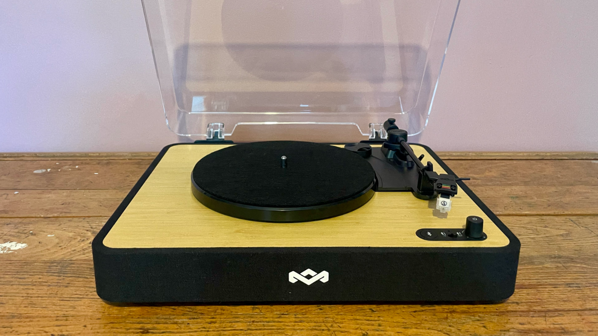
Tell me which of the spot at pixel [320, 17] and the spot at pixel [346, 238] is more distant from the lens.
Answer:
spot at pixel [320, 17]
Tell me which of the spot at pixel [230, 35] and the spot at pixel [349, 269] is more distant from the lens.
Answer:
spot at pixel [230, 35]
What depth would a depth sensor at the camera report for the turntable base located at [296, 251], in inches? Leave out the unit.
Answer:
24.4
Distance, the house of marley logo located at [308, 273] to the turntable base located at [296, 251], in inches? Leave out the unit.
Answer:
1.0
